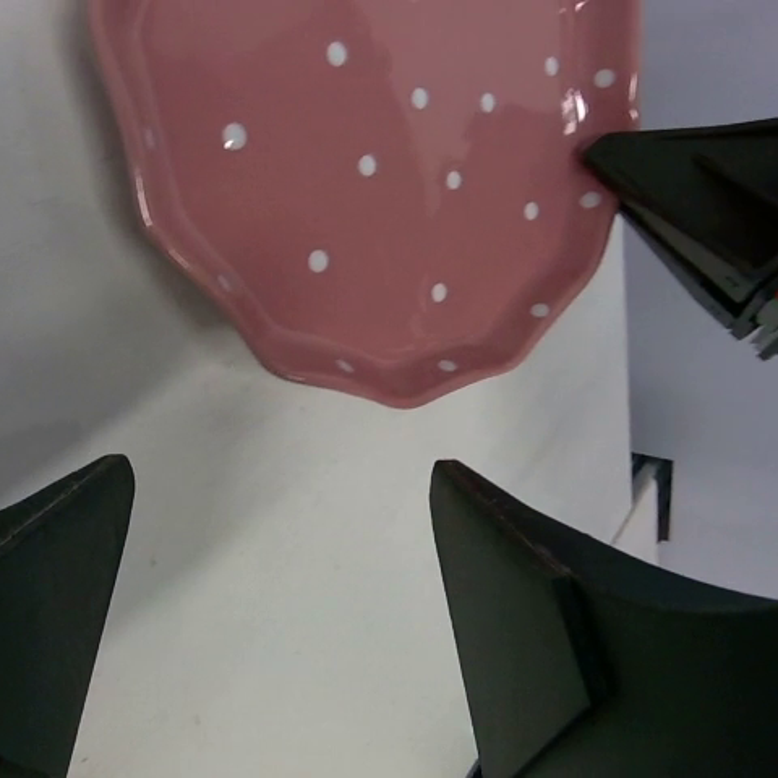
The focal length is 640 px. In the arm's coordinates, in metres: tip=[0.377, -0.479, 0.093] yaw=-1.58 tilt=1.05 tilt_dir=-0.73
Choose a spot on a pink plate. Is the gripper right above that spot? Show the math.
Pink plate: pixel (393, 180)
Where the gripper would land: (139, 433)
Gap right in the image ~ 0.072 m
Gap up in the image ~ 0.077 m
Image right, in the arm's axes = (cos(yaw), sin(yaw)) = (cos(-1.58), sin(-1.58)) = (-0.009, -1.000)
Image up, in the arm's axes = (-sin(yaw), cos(yaw)) = (1.000, -0.009)
Move = gap right * image right + gap up * image up = 0.072 * (-0.009, -1.000) + 0.077 * (1.000, -0.009) = (0.076, -0.073) m
Goal = tip + move = (0.377, -0.479) + (0.076, -0.073) = (0.453, -0.552) m
Length of the move = sqrt(0.076**2 + (-0.073)**2) = 0.105 m
Lined up (within 0.02 m)? 0.105 >= 0.02, so no
